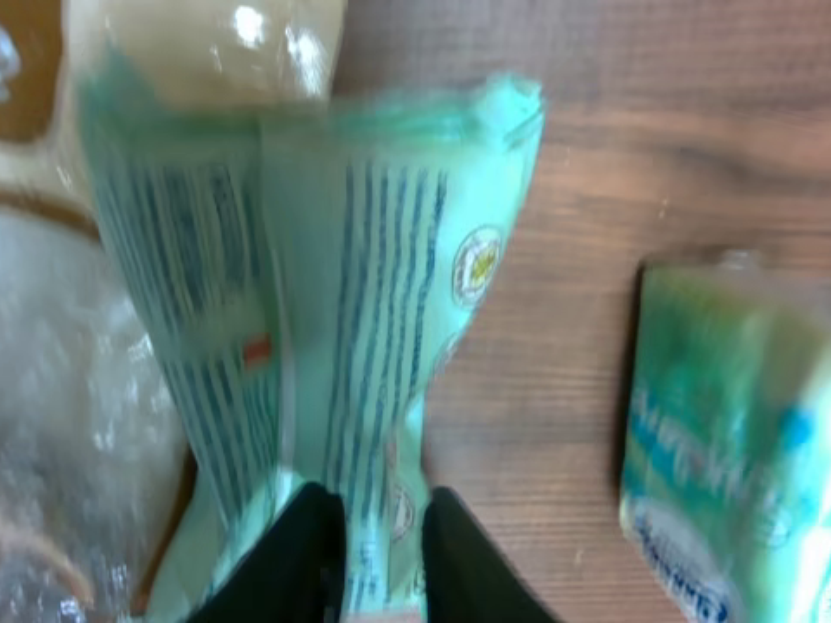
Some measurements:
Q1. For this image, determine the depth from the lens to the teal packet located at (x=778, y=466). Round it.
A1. 10 centimeters

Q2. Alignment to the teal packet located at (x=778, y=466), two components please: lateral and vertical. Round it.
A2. Right: 7 centimeters, then up: 1 centimeter

